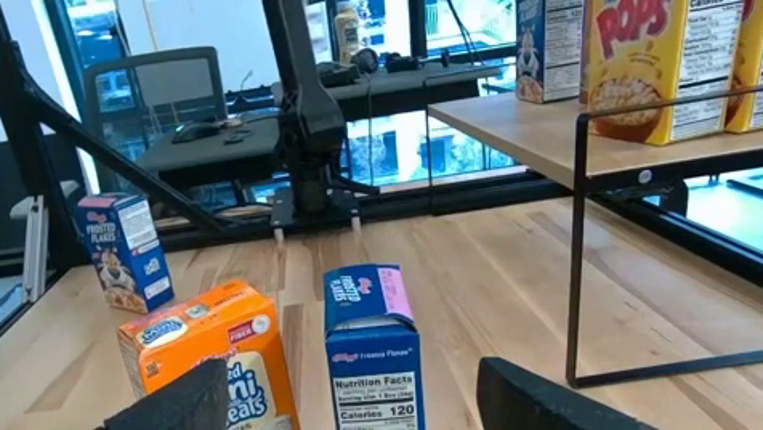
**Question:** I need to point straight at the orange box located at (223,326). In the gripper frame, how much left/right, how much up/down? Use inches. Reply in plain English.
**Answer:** The in-plane displacement from the gripper axis to the orange box located at (223,326) amounts to 2.1 in left and 2.0 in down.

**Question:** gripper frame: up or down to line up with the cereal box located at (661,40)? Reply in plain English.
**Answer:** In the gripper's frame, pointing straight at the cereal box located at (661,40) requires the gripper to move up.

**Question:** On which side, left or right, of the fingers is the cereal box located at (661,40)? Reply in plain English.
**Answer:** To reach the cereal box located at (661,40), the hand has to go right.

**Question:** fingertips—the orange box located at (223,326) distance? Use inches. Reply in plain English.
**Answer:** The gap from the gripper tips to the orange box located at (223,326) is around 6.1 in.

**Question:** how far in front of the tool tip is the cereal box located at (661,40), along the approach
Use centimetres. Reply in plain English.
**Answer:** For the fingertips to be even with the cereal box located at (661,40), the arm must advance 24.5 cm.

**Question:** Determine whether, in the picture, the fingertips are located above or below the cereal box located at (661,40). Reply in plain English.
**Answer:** In the picture, the fingertips are below the cereal box located at (661,40).

